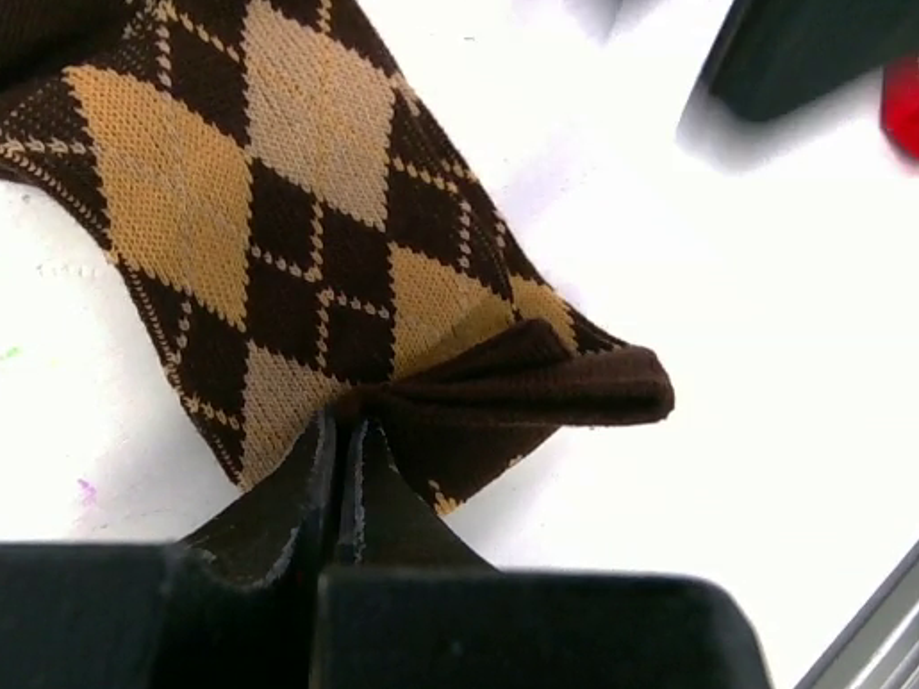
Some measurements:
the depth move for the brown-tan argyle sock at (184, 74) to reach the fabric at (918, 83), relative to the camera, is farther
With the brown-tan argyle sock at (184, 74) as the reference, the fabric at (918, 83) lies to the right in the picture.
